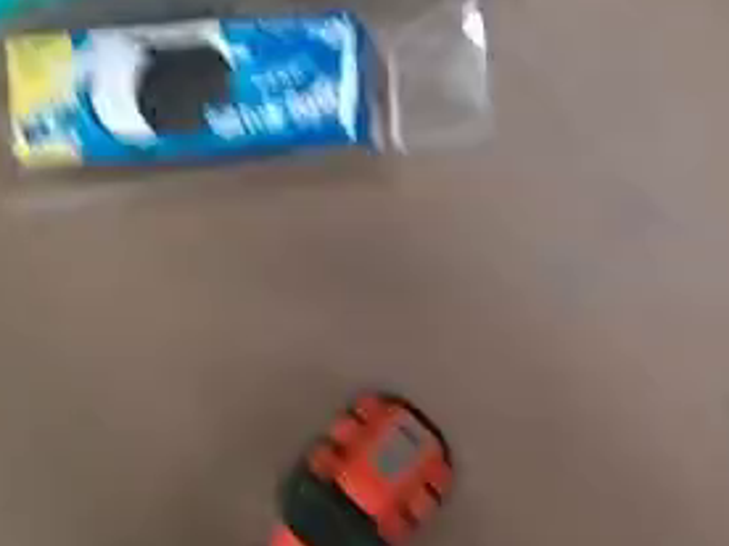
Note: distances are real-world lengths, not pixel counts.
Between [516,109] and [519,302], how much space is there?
0.11m

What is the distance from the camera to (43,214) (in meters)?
0.64

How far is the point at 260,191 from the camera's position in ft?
1.99

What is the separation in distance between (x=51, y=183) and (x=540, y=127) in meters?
0.29

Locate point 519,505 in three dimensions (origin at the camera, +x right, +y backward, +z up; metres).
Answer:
(0.091, -0.589, -0.136)

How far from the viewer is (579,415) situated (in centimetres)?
57.8

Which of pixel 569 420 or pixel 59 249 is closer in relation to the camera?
pixel 569 420

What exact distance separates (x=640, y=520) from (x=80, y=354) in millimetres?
346

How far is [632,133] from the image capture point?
22.12 inches

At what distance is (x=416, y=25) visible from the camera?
0.58 metres

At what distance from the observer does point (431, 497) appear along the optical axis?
564 millimetres

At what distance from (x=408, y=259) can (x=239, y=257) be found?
10.0cm

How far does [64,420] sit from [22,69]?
0.712ft

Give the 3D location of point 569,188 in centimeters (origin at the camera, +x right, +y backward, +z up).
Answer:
(11.6, -57.1, 4.8)

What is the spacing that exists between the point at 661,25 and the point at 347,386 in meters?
0.27

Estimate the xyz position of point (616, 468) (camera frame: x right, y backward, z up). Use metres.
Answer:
(0.146, -0.576, -0.113)

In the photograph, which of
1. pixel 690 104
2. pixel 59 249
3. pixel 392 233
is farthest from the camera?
pixel 59 249

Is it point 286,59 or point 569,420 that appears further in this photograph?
point 569,420

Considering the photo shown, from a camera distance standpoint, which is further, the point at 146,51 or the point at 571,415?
the point at 571,415

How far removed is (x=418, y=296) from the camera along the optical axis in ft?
1.94

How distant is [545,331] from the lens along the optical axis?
0.58m

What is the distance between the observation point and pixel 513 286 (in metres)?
0.58

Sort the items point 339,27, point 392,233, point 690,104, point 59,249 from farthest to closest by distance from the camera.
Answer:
point 59,249 > point 392,233 > point 690,104 > point 339,27
